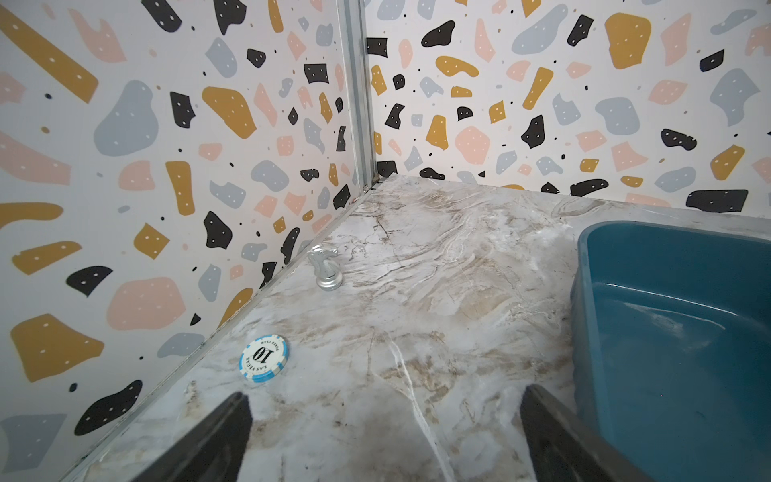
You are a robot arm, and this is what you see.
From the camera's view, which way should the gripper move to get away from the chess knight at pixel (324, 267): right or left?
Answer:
right
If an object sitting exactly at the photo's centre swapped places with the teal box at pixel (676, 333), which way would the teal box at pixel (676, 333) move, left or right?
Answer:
left
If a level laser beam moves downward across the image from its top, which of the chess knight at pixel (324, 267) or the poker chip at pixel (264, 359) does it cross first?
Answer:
the chess knight
